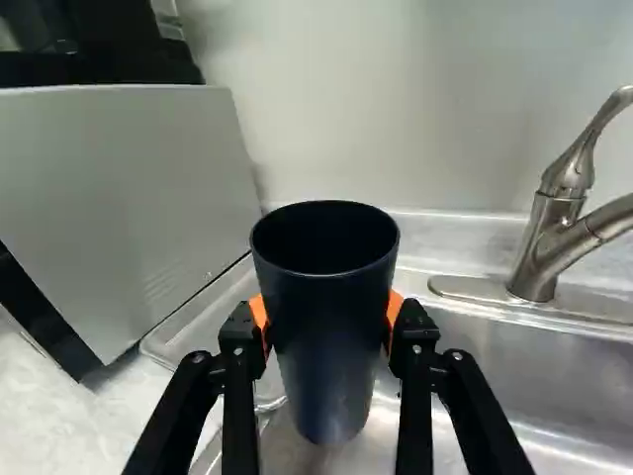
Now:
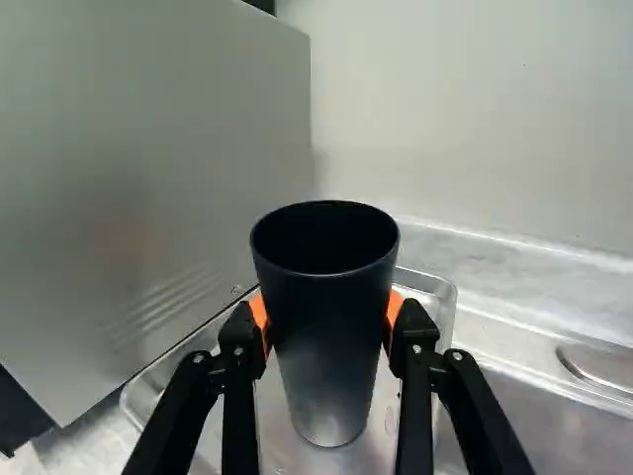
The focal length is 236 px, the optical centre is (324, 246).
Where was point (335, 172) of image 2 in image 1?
[277, 179]
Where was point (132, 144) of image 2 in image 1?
[122, 192]
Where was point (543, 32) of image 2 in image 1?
[386, 67]
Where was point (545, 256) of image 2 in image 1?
[421, 220]
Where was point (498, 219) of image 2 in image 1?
[391, 198]
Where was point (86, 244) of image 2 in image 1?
[106, 253]
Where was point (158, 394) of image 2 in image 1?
[163, 344]
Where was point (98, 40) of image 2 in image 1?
[94, 139]
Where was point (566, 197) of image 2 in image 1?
[427, 177]
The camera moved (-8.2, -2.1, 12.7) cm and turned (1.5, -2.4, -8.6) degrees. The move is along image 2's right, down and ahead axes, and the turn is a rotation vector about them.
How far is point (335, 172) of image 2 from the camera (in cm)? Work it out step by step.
Match in image 1: (277, 179)
Lens distortion: small
Without the rotation = (277, 179) rotated by (-1.5, 2.4, 8.6) degrees = (297, 181)
Shift in x = 297 - 335 = -38 px
Pixels from centre = 297 - 324 = -27 px
Depth = (focal length · move right - pixels from centre · move ahead) / shift = (236 · (-8.2) - (-27) · 12.7) / (-38) = (-1935.2 - (-342.9)) / (-38) = -1592.3 / (-38) = 41.9 cm
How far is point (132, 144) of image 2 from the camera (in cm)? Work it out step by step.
Match in image 1: (122, 192)
Lens distortion: small
Without the rotation = (122, 192) rotated by (-1.5, 2.4, 8.6) degrees = (149, 172)
Shift in y = 172 - 144 = 28 px
Pixels from centre = 172 - 246 = -74 px
Depth = (focal length · move down - pixels from centre · move ahead) / shift = (236 · (-2.1) - (-74) · 12.7) / 28 = (-495.6 - (-939.8)) / 28 = 444.2 / 28 = 15.9 cm
